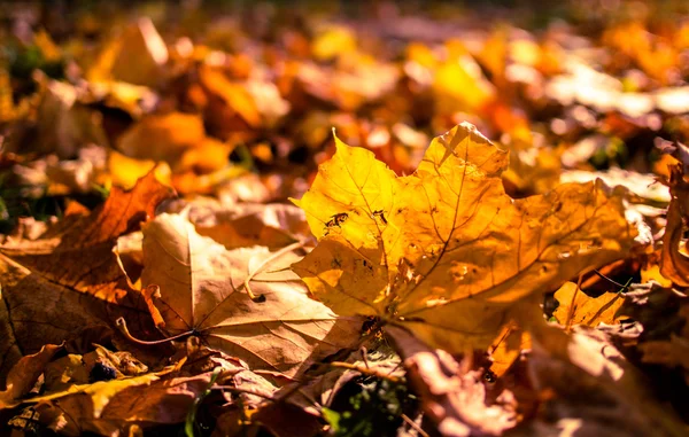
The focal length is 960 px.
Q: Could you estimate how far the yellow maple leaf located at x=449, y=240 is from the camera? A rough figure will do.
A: 37cm
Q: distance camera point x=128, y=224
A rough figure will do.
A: 47cm
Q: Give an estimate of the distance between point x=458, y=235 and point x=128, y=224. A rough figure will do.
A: 18cm
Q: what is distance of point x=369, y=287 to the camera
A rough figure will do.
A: 37cm
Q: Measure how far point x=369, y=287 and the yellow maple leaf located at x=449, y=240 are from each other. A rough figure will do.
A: 4cm
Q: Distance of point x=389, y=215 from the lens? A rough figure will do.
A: 38cm
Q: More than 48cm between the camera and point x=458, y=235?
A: no
